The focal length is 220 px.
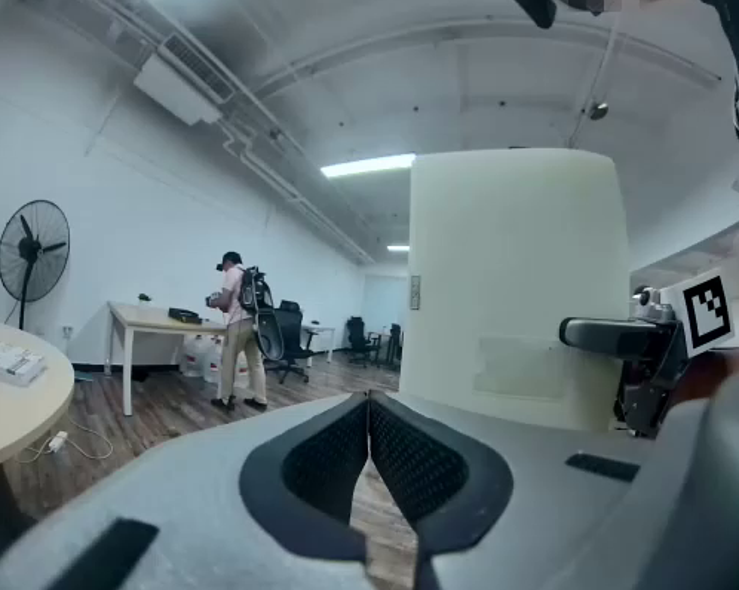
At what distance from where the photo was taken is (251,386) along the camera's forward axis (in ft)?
7.273

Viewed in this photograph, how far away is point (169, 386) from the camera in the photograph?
1850mm

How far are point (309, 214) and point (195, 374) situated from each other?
317.8 cm

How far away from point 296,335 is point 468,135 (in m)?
3.963

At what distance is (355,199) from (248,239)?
2.605 meters

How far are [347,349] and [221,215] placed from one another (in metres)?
4.493

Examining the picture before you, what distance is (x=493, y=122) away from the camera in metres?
2.256

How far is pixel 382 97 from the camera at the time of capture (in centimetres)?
218.0

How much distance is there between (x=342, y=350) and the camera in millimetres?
5897

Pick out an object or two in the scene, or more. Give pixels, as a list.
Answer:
- cushion [518, 289]

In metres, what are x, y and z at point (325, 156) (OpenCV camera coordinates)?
(-0.750, -2.416, 3.431)

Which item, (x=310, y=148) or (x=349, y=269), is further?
(x=349, y=269)

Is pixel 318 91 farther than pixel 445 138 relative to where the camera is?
No

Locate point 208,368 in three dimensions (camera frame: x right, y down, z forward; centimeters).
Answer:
(-196.2, 93.5, 233.0)

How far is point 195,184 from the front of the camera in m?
2.248

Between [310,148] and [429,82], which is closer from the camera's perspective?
[429,82]

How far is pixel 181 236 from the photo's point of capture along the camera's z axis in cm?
223.3

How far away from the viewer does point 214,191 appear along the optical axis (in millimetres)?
2535
